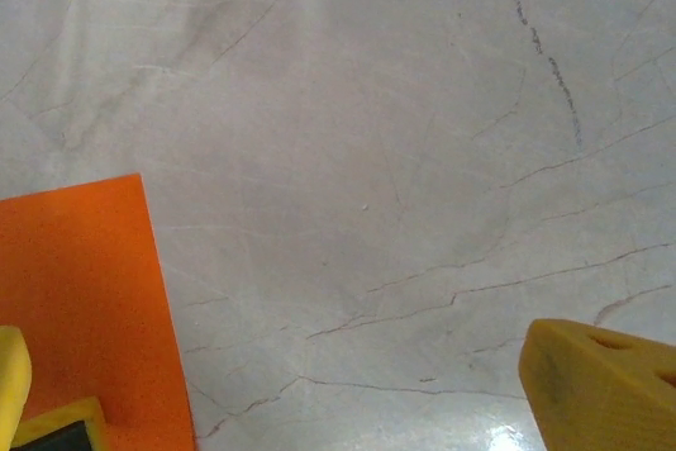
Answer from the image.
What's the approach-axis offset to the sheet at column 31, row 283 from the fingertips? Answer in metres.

roughly 0.111 m

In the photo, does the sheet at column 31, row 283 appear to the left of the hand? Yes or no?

yes

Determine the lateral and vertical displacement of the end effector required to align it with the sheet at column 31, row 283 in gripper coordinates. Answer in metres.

left 0.109 m, down 0.076 m

